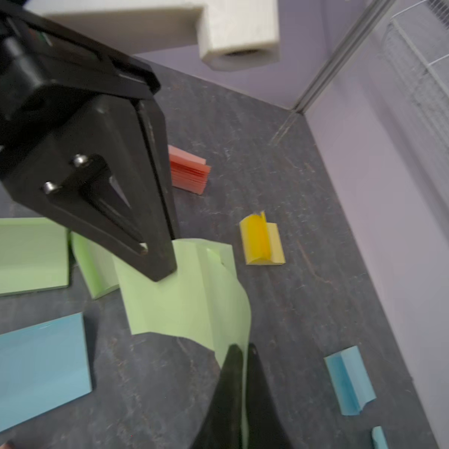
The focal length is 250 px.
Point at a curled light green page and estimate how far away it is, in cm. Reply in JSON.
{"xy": [18, 247], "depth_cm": 28.1}
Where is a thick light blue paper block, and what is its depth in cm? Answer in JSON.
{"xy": [33, 360], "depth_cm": 24.0}
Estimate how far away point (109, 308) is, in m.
0.308
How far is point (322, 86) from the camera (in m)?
0.739
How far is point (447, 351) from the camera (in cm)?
45.6
